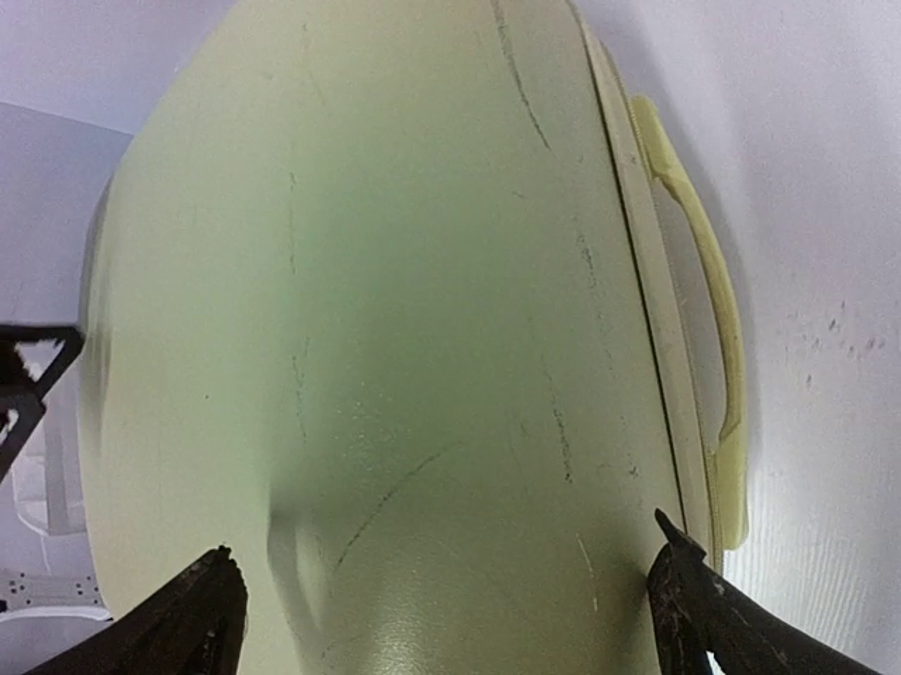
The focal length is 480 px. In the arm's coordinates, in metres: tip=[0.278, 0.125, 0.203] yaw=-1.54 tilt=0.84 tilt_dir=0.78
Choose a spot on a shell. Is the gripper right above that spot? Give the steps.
Shell: at (394, 310)
Spot straight below the gripper: (443, 580)
Offset right in the image ~ -0.002 m
Offset up in the image ~ 0.056 m
Image right, in the arm's axes = (cos(yaw), sin(yaw)) = (cos(-1.54), sin(-1.54)) = (0.031, -1.000)
Image up, in the arm's axes = (-sin(yaw), cos(yaw)) = (1.000, 0.031)
Move = offset right * image right + offset up * image up = -0.002 * (0.031, -1.000) + 0.056 * (1.000, 0.031) = (0.056, 0.004) m
Goal = tip + move = (0.278, 0.125) + (0.056, 0.004) = (0.334, 0.129) m
Distance to move = sqrt(0.056**2 + 0.004**2) = 0.056 m
Lined up (within 0.02 m)? 0.056 >= 0.02, so no
